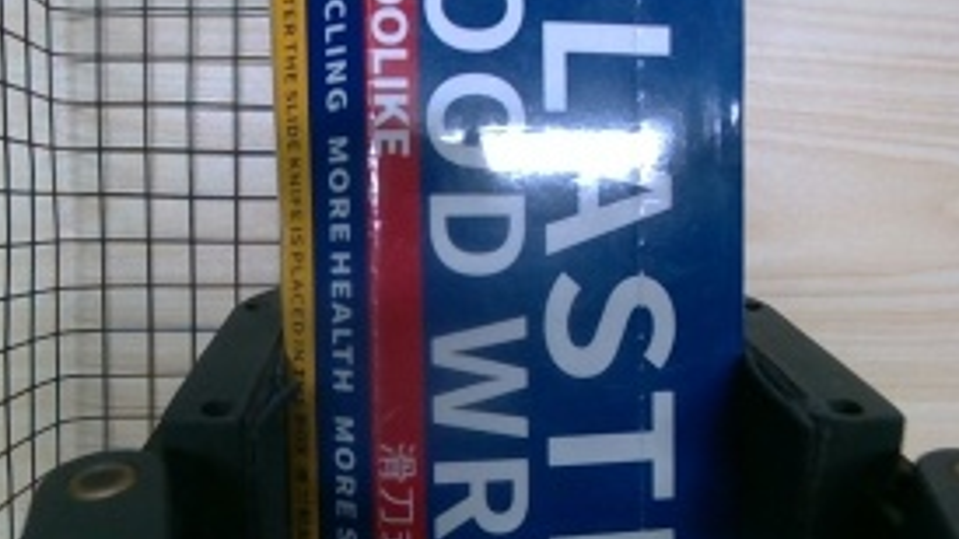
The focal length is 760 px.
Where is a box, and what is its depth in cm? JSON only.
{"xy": [509, 33], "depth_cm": 7.7}
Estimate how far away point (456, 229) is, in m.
0.077
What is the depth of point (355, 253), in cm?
7.7
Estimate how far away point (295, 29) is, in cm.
7.7
